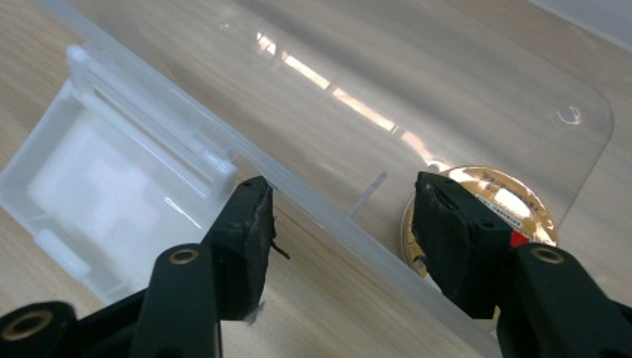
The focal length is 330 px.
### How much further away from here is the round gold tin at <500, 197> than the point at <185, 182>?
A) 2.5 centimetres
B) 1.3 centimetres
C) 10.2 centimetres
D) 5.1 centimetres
D)

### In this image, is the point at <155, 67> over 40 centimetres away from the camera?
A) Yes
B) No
B)

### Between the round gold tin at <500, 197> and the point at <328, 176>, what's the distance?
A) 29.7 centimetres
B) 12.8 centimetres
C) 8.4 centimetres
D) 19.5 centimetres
C)

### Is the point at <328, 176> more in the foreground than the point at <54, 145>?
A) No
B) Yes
A)

